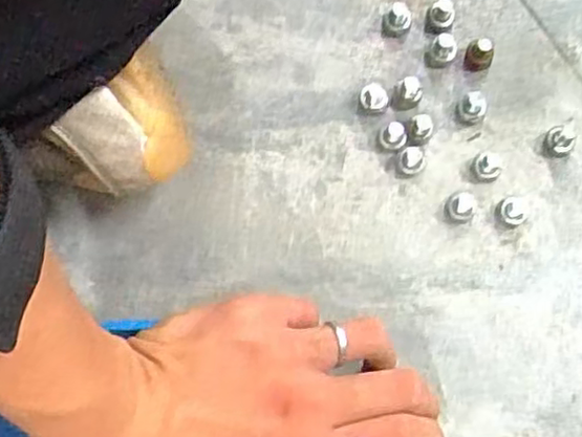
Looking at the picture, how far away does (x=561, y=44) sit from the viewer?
0.363 metres

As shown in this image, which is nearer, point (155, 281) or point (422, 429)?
point (422, 429)

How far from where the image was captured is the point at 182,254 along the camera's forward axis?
34.4cm

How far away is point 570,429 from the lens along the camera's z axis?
32.2 cm

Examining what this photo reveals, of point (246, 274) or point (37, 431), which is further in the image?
point (246, 274)

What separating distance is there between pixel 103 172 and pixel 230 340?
0.271ft

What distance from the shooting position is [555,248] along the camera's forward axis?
1.115ft

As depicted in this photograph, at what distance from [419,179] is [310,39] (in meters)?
0.094

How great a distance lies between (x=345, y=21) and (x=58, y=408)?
9.42 inches

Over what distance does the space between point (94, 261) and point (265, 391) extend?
0.118m

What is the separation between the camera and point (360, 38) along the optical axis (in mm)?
368

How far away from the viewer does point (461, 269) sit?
1.115ft

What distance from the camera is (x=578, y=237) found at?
1.117 ft

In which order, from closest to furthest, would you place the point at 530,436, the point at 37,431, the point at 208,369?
1. the point at 37,431
2. the point at 208,369
3. the point at 530,436

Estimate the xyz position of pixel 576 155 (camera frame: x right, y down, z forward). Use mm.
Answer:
(142, -31, 350)

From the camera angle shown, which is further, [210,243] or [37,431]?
[210,243]

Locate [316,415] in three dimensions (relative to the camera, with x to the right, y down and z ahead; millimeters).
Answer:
(10, 76, 276)

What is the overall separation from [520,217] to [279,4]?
0.165 meters

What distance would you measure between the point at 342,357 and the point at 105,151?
125mm

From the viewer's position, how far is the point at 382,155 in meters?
0.352

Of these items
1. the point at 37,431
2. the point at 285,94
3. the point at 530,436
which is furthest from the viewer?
the point at 285,94

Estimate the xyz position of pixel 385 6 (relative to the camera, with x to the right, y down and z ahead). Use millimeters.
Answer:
(49, -110, 369)

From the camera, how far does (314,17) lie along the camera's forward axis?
1.215 feet
